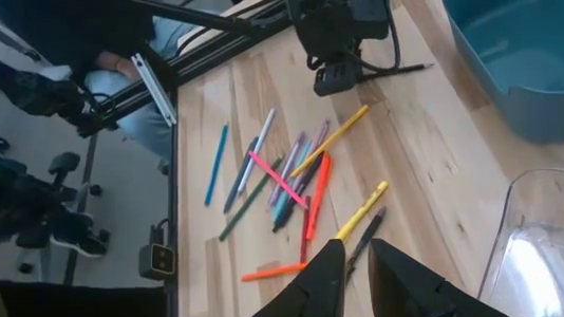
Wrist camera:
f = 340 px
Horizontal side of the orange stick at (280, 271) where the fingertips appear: right
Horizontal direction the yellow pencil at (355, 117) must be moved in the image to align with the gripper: left.
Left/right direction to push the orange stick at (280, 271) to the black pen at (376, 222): right.
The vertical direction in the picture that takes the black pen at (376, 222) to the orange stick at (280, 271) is down.
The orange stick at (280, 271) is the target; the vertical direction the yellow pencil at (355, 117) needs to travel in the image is down.
